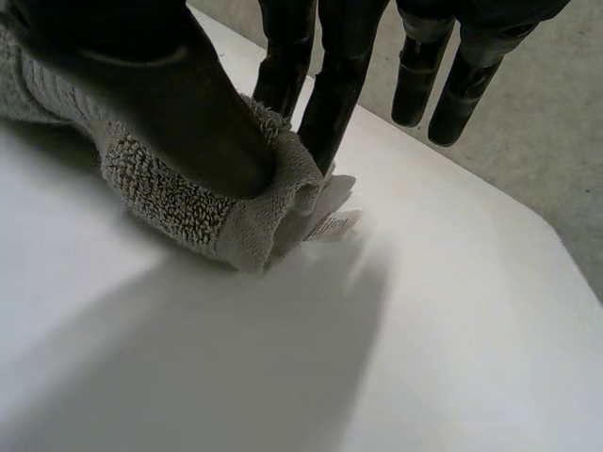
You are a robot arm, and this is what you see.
> Work out whether the spot at pixel (581,62) or the spot at pixel (500,375) is the more distant one.
The spot at pixel (581,62)
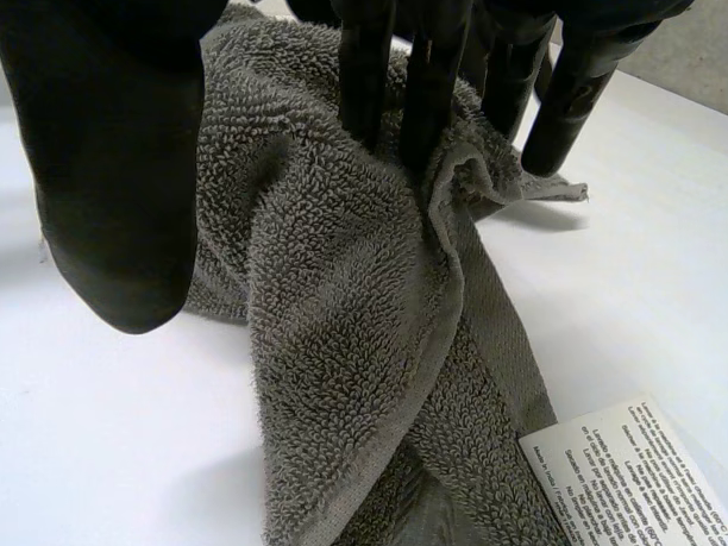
> Work out whether the spot at pixel (568,314) or the spot at pixel (568,394) is the more distant one.
The spot at pixel (568,314)
